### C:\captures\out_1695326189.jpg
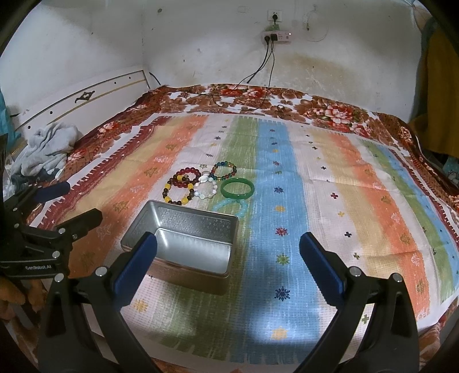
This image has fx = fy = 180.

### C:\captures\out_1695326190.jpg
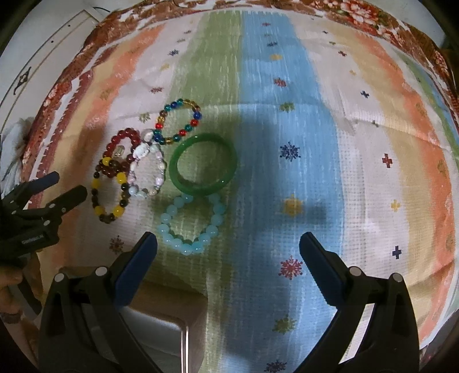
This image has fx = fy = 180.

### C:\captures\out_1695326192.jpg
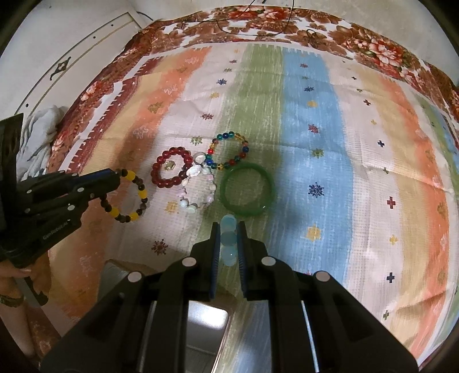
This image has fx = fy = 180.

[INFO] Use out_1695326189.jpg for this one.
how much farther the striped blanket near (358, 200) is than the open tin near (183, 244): 0.080 m
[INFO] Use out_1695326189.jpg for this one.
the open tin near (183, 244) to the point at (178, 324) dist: 0.134 m
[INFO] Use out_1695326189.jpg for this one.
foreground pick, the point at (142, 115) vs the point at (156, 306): The point at (156, 306)
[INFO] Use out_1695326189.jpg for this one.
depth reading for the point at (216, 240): 0.281 m
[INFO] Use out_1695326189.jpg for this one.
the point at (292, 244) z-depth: 0.274 m
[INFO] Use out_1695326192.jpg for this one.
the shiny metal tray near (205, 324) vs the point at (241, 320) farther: The point at (241, 320)
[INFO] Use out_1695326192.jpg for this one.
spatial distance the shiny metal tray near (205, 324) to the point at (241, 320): 0.074 m
